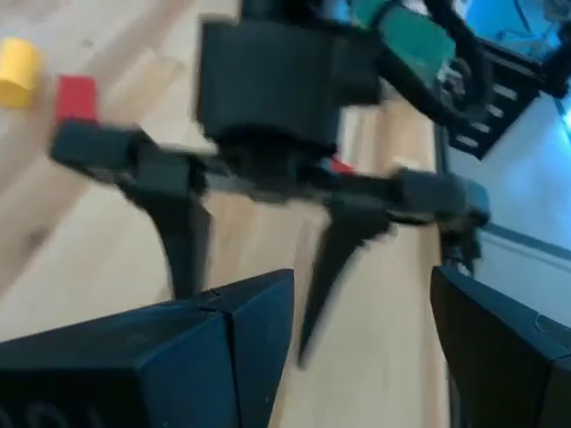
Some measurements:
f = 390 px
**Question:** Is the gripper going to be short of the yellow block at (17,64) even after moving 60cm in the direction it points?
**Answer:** No

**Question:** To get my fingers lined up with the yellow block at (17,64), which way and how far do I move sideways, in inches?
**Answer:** 11.1in to the left

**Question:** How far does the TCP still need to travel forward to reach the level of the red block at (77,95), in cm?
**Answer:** Approximately 26.9cm

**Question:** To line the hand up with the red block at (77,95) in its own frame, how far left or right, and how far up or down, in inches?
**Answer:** 9.4in to the left, then 1.6in up

